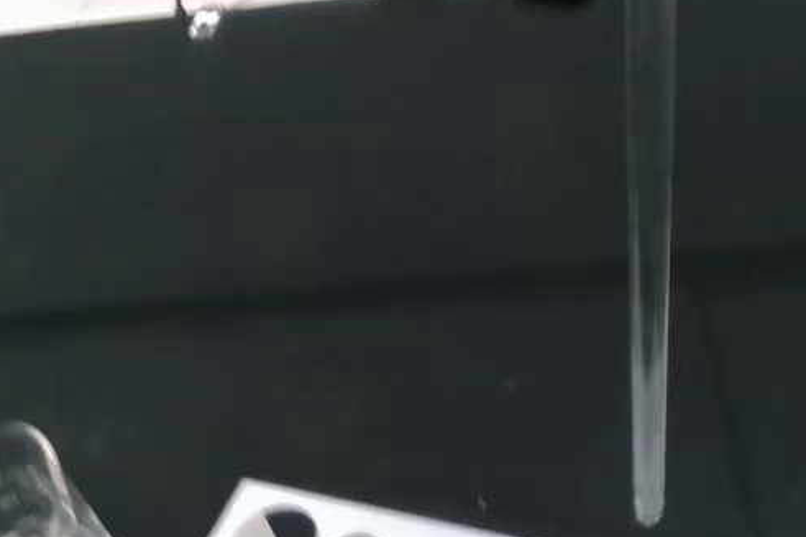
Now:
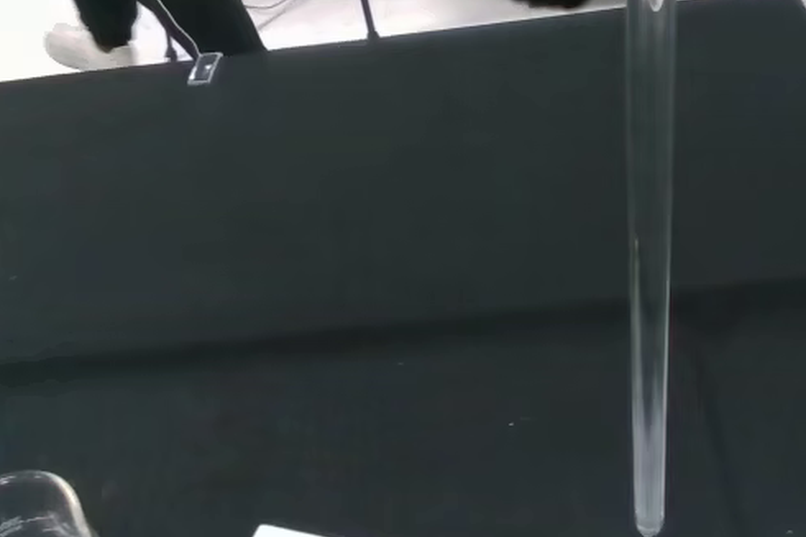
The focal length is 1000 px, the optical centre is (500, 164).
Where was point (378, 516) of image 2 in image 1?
[372, 477]
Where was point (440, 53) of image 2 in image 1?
[446, 7]
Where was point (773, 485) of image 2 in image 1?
[782, 451]
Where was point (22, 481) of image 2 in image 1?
[0, 434]
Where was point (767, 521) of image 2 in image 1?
[774, 488]
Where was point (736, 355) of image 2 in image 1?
[745, 317]
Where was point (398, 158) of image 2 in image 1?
[400, 113]
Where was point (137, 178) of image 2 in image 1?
[133, 131]
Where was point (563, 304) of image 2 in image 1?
[568, 263]
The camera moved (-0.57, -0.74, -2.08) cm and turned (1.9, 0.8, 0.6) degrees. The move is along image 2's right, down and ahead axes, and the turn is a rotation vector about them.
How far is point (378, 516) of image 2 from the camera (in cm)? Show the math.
Match in image 1: (372, 477)
Lens distortion: small
With the camera's turn undone = (372, 477) rotated by (-1.9, -0.8, -0.6) degrees = (360, 516)
Disparity in x = 360 − 378 = -18 px
Pixels from centre = 360 − 500 = -140 px
Depth = (focal length × move right − pixels from centre × move ahead) ÷ disparity = (1000 × (-0.57) − (-140) × (-2.08)) ÷ (-18) = (-570 − 291.2) ÷ (-18) = -861.2 ÷ (-18) = 47.8 cm
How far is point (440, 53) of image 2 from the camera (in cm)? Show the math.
Match in image 1: (446, 7)
Lens distortion: small
With the camera's turn undone = (446, 7) rotated by (-1.9, -0.8, -0.6) degrees = (431, 41)
Disparity in y = 41 − 53 = -12 px
Pixels from centre = 41 − 164 = -123 px
Depth = (focal length × move down − pixels from centre × move ahead) ÷ disparity = (1000 × (-0.74) − (-123) × (-2.08)) ÷ (-12) = (-740 − 255.84) ÷ (-12) = -995.84 ÷ (-12) = 83.0 cm
